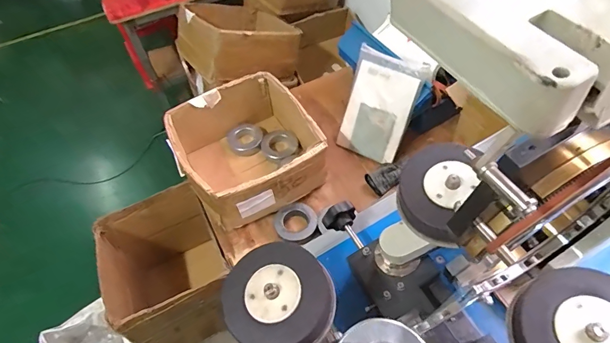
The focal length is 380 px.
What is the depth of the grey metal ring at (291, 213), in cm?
95.9
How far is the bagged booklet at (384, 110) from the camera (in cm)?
103.8
